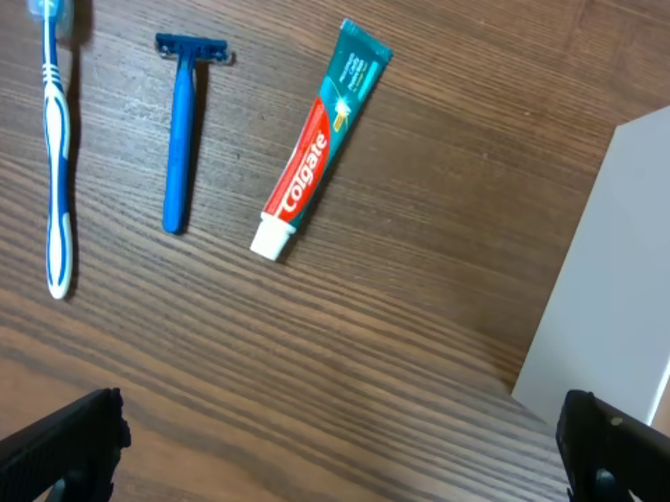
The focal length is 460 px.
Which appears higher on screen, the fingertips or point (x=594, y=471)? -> the fingertips
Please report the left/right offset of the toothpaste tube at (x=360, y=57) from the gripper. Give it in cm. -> right: 1.0 cm
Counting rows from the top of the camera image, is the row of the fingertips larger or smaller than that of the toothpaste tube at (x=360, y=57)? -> larger
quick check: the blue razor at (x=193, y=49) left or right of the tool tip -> left
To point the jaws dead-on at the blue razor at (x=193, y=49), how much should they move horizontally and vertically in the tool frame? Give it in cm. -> left: 8.5 cm, then up: 6.3 cm
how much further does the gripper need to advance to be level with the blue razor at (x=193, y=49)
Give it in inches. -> ~8.3 in
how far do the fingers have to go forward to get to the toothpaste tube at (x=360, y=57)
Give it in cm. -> ~21.4 cm
